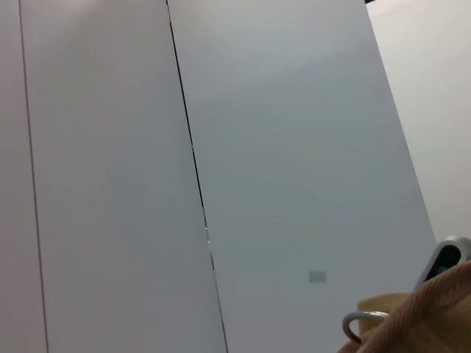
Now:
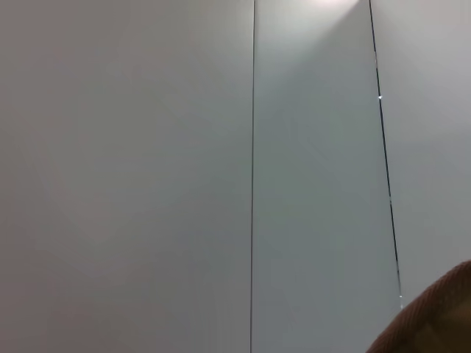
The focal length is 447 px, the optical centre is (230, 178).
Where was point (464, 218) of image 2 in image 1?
[258, 165]
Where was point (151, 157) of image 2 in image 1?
out of view
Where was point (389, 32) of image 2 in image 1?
out of view
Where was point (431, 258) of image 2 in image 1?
[233, 205]
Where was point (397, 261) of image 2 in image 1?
[204, 212]
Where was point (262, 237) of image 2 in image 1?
[50, 211]
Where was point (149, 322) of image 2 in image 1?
out of view
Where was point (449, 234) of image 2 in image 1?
[246, 182]
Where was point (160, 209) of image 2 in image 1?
out of view
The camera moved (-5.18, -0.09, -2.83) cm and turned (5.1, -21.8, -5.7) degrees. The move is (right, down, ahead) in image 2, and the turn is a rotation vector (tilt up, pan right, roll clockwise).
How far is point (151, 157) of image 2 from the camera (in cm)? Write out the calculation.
Same point in image 1: out of view, so can't triangulate
Depth: about 52.9 cm
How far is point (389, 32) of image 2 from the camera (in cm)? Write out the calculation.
Same point in image 1: out of view, so can't triangulate
Depth: about 105.2 cm
